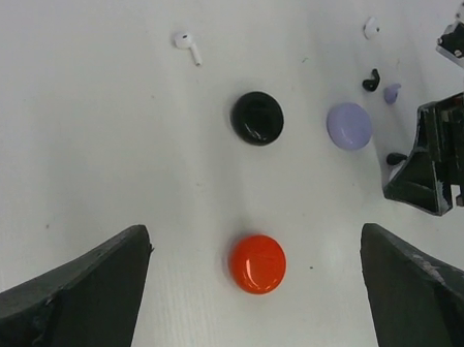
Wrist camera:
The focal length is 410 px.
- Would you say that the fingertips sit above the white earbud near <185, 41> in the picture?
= no
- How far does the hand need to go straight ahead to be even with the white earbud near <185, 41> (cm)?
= 23.3
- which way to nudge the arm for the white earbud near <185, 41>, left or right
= left
